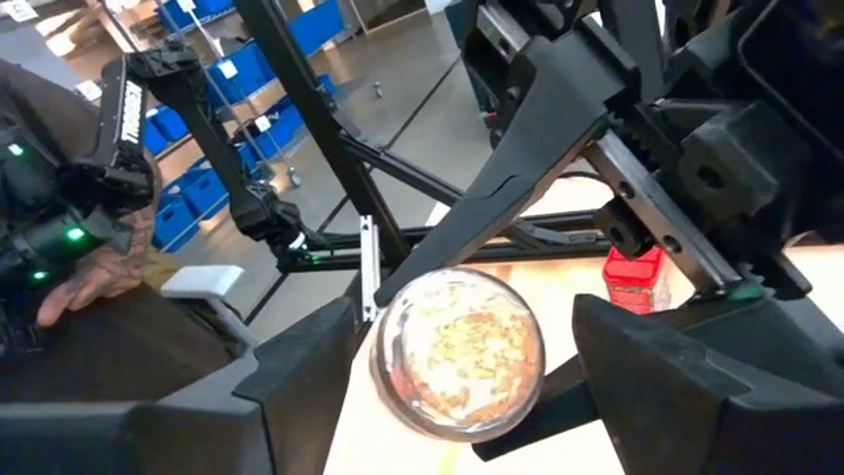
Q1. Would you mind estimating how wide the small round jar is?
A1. 32 mm

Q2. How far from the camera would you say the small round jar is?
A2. 79 mm

